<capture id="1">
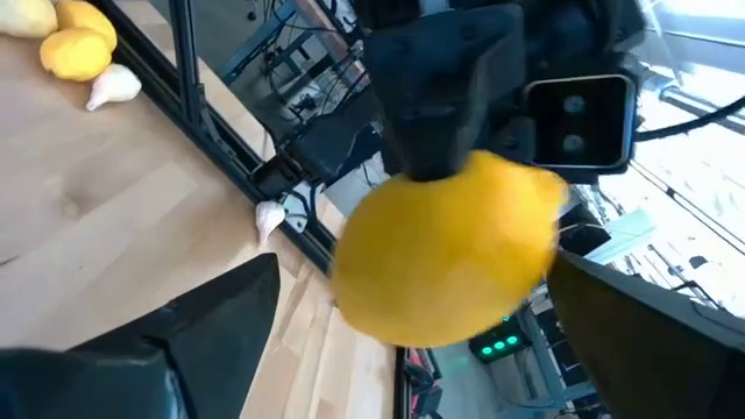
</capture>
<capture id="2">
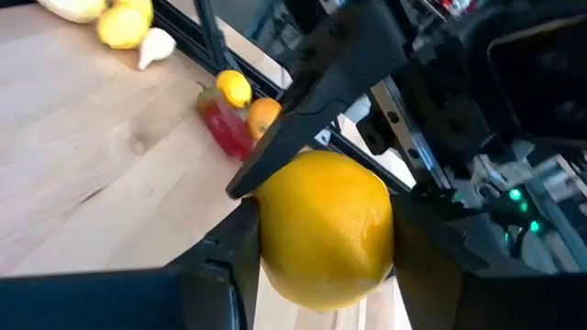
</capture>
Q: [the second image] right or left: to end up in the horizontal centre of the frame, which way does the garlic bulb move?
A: right
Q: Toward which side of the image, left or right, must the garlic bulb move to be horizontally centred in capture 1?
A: right
